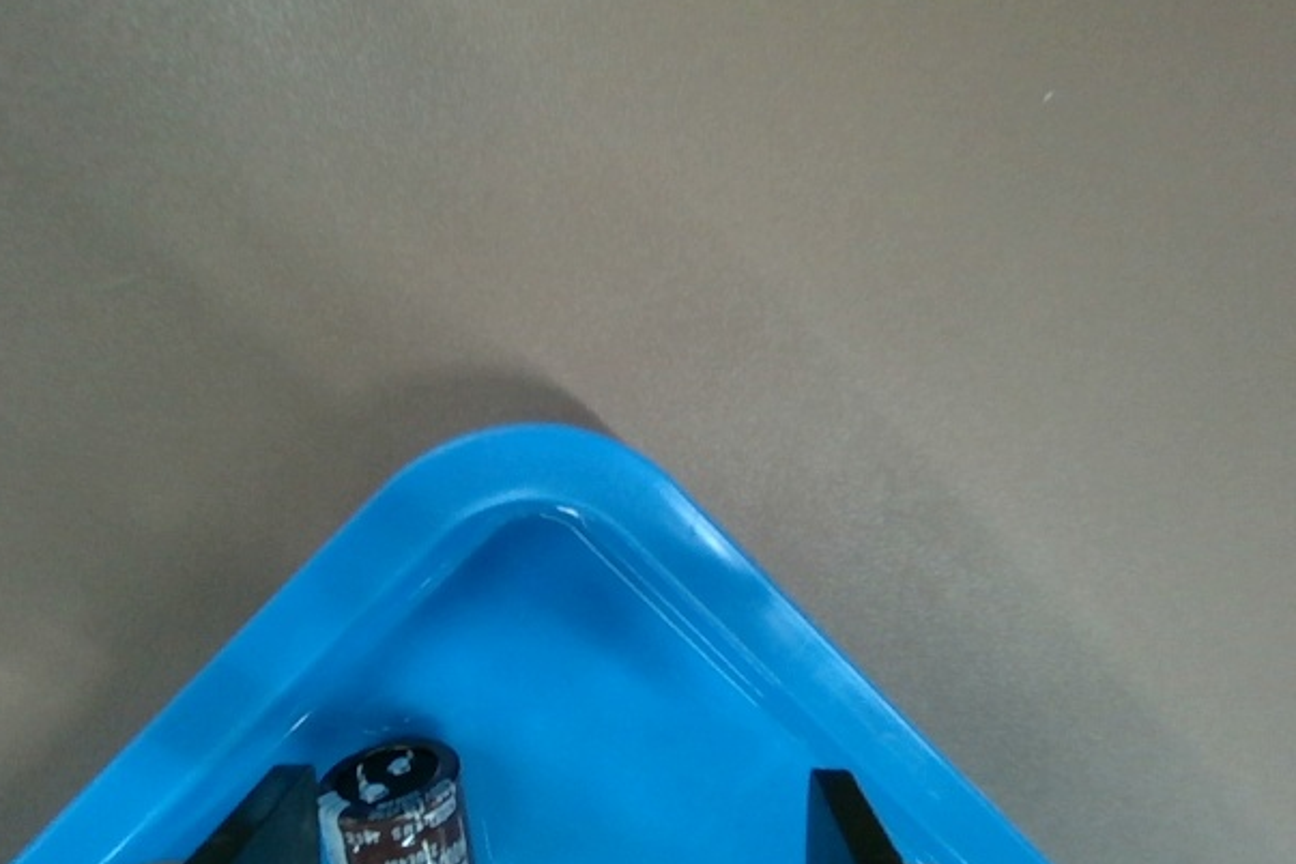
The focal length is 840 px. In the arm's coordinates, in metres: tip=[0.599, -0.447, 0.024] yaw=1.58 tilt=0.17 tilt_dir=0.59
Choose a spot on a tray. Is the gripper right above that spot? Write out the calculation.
Tray: pixel (521, 458)
Going straight down, the gripper lands at: (558, 741)
Offset right in the picture ≈ -0.004 m
Offset up in the picture ≈ 0.072 m
Picture right, in the arm's axes = (cos(yaw), sin(yaw)) = (cos(1.58), sin(1.58)) = (-0.009, 1.000)
Picture up, in the arm's axes = (-sin(yaw), cos(yaw)) = (-1.000, -0.009)
Move = offset right * picture right + offset up * picture up = -0.004 * (-0.009, 1.000) + 0.072 * (-1.000, -0.009) = (-0.072, -0.005) m
New position = tip + move = (0.599, -0.447) + (-0.072, -0.005) = (0.527, -0.452) m
Length of the move = sqrt((-0.072)^2 + (-0.005)^2) = 0.072 m
Lined up (within 0.02 m)? 0.072 >= 0.02, so no
